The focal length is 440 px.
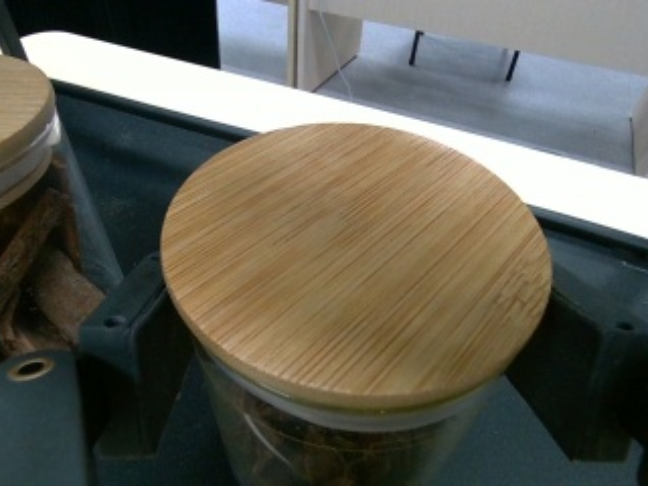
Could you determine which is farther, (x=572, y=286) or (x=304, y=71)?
(x=304, y=71)

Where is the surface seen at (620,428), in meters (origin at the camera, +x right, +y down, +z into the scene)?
(0.047, 0.029, 0.071)

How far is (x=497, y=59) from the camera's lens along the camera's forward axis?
2.107 metres

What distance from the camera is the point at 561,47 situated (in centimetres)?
124.3

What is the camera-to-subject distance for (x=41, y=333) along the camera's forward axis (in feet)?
0.413

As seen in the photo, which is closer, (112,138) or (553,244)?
(553,244)

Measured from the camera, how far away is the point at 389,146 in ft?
0.276

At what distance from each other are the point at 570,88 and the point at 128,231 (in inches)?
86.05

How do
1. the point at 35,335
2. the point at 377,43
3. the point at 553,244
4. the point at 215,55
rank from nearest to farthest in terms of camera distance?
the point at 35,335
the point at 553,244
the point at 215,55
the point at 377,43

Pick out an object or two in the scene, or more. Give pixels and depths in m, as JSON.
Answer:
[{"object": "bamboo-lidded jar", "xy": [357, 266], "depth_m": 0.063}]

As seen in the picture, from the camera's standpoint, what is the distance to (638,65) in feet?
3.912

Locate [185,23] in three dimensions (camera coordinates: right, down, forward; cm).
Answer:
(-36.7, -58.1, 114.1)

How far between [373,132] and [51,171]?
0.278ft

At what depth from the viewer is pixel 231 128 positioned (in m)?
0.255

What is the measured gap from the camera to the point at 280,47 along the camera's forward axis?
2070 millimetres

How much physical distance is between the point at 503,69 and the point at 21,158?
226.2cm

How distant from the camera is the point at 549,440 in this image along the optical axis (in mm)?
142

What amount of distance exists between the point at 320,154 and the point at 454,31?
1.451 m
